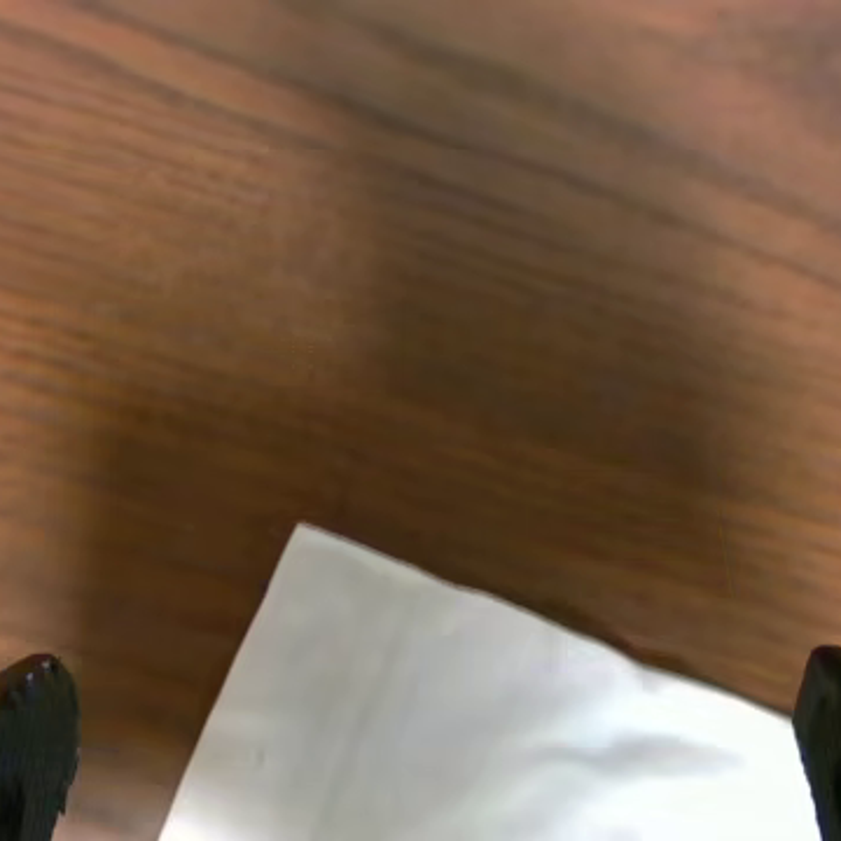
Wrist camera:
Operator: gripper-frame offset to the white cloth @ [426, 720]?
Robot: Right by 0.1 centimeters, down by 4.0 centimeters, forward by 3.2 centimeters
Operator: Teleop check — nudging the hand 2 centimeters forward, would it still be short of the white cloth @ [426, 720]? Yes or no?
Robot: Yes
